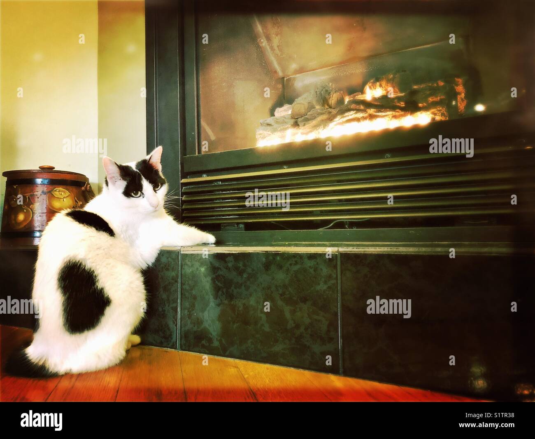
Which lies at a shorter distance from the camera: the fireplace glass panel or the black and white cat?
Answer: The black and white cat.
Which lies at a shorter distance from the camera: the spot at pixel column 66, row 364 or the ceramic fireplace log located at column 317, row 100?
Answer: The spot at pixel column 66, row 364.
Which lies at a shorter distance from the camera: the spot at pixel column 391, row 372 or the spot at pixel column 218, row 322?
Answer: The spot at pixel column 391, row 372.
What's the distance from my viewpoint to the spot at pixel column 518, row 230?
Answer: 53.5 cm.
